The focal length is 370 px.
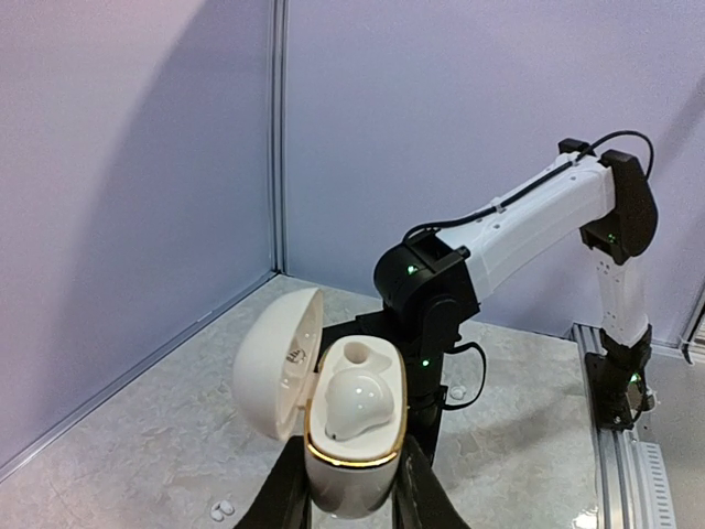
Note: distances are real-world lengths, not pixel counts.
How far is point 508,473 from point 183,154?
710 millimetres

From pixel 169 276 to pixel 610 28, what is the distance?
944 mm

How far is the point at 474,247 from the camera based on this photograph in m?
0.285

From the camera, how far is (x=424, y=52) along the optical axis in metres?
0.654

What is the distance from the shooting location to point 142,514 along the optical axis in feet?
1.050

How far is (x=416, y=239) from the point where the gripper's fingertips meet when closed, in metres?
0.244

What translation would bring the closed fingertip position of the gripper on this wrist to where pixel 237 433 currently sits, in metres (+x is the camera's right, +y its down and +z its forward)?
(-0.153, 0.183, 0.365)

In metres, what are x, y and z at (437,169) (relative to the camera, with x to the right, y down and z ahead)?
(0.179, -0.184, 0.733)

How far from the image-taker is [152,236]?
1.887 feet

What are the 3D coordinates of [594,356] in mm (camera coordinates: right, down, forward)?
(475, 188, 607)

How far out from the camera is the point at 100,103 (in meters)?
0.421

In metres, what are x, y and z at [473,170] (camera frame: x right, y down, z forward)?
(0.246, -0.178, 0.706)

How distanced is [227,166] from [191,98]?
0.563 feet

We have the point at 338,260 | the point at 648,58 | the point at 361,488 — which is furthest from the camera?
the point at 338,260

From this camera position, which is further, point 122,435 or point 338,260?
point 338,260

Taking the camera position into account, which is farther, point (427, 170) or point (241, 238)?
point (241, 238)

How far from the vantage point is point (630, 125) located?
54.0 cm

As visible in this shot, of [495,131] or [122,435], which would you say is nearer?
[122,435]

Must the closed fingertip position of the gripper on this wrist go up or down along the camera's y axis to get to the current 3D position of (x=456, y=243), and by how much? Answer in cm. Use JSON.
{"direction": "up", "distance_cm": 6.6}

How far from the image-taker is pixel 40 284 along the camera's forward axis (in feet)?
1.277

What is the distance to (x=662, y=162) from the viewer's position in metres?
0.532

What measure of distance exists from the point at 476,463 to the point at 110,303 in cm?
58.7

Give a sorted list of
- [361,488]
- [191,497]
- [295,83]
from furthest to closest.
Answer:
[295,83] > [191,497] > [361,488]

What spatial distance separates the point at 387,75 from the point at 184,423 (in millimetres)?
724

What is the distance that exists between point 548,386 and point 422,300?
432 millimetres

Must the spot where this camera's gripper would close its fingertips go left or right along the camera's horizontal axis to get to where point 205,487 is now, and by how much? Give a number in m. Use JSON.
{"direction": "left", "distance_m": 0.174}

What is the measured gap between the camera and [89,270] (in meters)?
0.467
